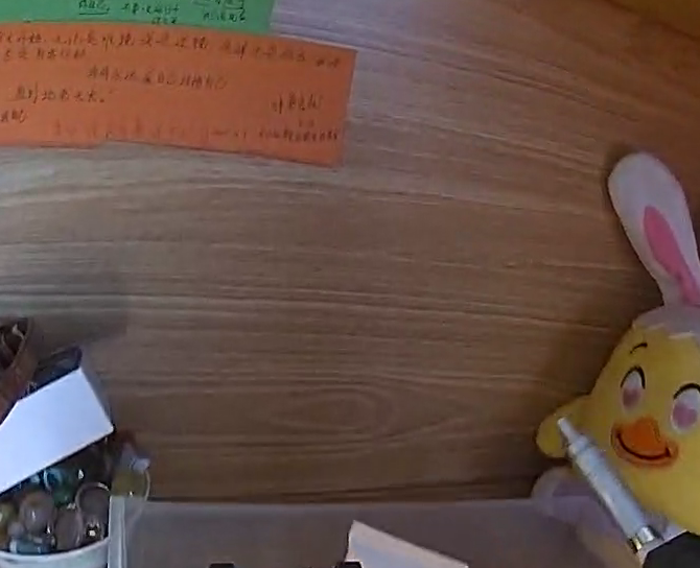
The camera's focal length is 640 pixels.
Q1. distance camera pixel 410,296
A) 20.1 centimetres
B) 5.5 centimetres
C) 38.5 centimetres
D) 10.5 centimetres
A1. C

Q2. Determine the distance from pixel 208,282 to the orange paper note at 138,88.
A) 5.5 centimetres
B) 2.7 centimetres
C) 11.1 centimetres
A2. C

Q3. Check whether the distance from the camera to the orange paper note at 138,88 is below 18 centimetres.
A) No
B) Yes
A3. A

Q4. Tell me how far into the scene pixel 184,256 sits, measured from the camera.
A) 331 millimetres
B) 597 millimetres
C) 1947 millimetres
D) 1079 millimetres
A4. A

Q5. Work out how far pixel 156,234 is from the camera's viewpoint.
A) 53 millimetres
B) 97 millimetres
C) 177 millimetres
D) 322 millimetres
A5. D

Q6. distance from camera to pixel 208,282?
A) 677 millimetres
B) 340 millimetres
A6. B

